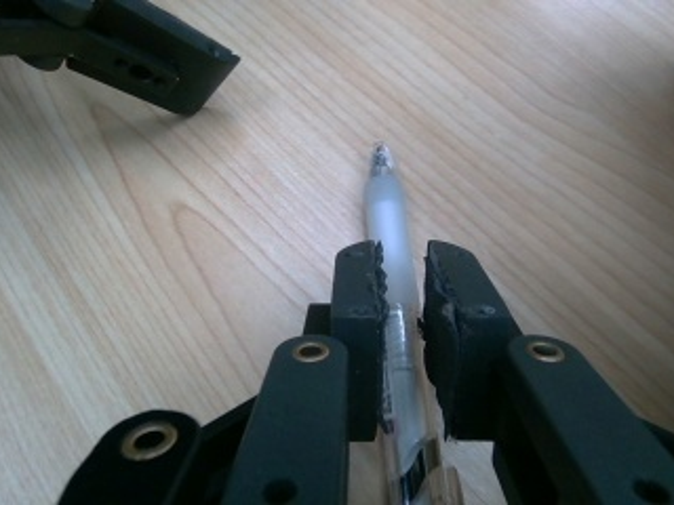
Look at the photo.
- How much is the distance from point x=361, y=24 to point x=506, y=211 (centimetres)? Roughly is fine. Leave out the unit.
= 9
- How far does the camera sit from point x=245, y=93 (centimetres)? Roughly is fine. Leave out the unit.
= 15
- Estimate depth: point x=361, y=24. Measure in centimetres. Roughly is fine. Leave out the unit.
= 17
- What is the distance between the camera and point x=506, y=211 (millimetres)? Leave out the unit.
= 134
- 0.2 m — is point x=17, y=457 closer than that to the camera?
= Yep.
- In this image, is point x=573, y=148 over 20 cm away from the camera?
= Nope.
